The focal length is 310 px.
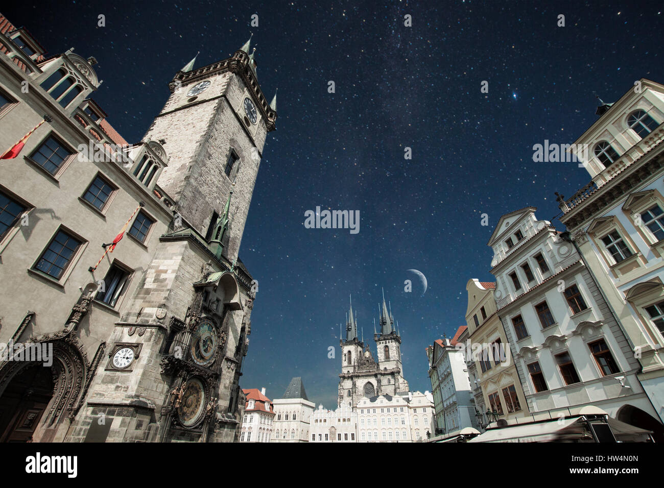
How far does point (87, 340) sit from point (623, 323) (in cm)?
2179

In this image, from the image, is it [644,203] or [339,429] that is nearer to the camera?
[644,203]

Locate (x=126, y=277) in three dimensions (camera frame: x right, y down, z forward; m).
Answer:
(-9.27, 1.51, 13.91)

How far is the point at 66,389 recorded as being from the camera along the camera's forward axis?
427 inches

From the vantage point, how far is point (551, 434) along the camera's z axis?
32.3 feet

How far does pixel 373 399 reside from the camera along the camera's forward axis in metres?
75.0

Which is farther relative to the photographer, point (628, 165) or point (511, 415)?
point (511, 415)

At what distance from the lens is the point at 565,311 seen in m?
15.8

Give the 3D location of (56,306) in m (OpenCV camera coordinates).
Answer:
(-9.55, 2.17, 10.68)

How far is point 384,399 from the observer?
7225 centimetres

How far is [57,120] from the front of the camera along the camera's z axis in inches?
450

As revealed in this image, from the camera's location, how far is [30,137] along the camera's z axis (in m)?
10.5

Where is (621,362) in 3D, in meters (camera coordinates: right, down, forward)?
(12.25, 5.02, 13.00)

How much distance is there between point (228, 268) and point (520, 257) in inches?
720

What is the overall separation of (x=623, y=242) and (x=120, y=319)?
22.5 meters

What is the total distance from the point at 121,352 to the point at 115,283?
312 cm

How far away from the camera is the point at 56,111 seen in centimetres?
1134

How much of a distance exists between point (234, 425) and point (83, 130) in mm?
16064

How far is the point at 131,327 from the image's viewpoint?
12703mm

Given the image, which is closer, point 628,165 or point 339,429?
point 628,165
